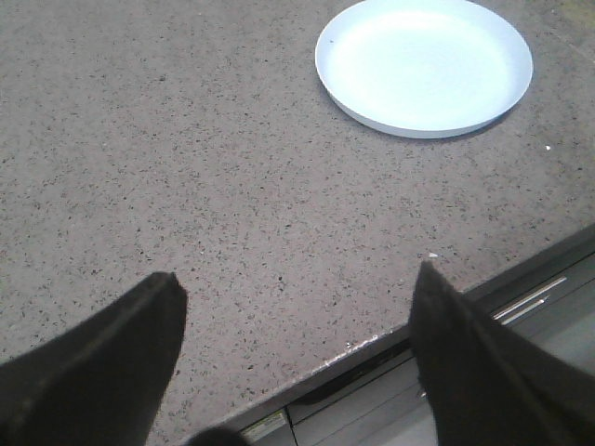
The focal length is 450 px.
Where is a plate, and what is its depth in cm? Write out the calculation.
Position in the image: (416, 69)
Opposite edges: (317, 69), (532, 69)
Apparent size = 532 - 317 = 215 px
Real size ≈ 17.9 cm
Distance from the camera = focal length × real size / apparent size = 450 × 17.9 / 215 = 37.5 cm
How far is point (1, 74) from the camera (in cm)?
44.0
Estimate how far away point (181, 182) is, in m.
0.35
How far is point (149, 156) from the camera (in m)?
0.37
